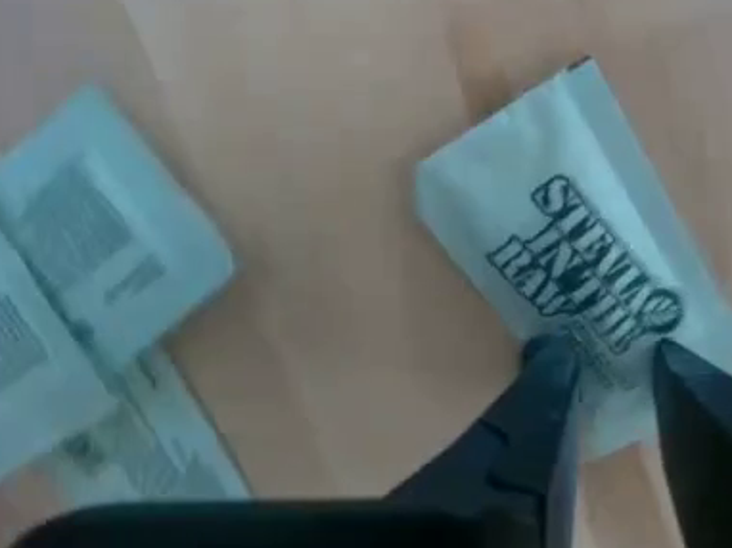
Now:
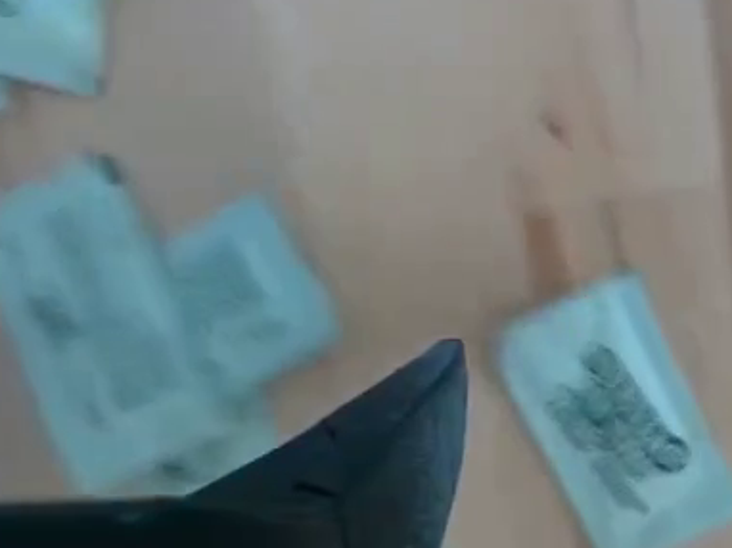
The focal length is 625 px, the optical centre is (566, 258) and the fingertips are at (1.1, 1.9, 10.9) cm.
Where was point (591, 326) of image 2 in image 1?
[536, 147]
